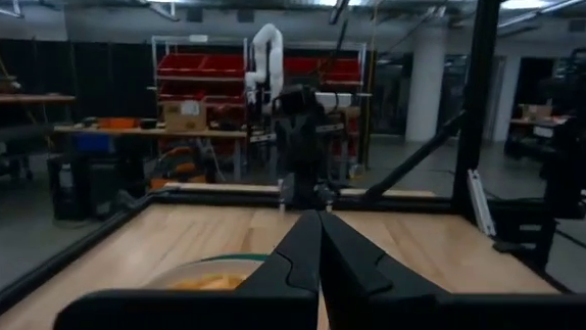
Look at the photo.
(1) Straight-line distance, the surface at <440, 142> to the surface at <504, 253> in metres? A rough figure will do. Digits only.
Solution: 0.3
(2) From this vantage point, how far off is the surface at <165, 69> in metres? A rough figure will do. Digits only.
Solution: 3.6
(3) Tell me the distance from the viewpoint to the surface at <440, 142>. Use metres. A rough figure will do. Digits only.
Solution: 0.7
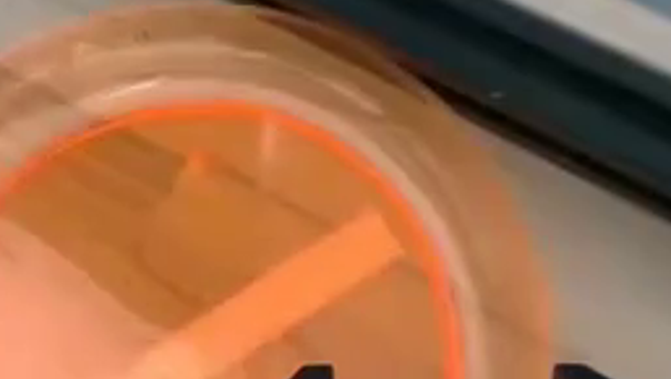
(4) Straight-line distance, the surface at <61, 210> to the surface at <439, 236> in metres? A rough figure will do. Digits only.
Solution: 0.1
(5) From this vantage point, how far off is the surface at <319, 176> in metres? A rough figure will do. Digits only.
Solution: 0.2
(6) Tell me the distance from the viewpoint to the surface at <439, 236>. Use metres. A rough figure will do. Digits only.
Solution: 0.2
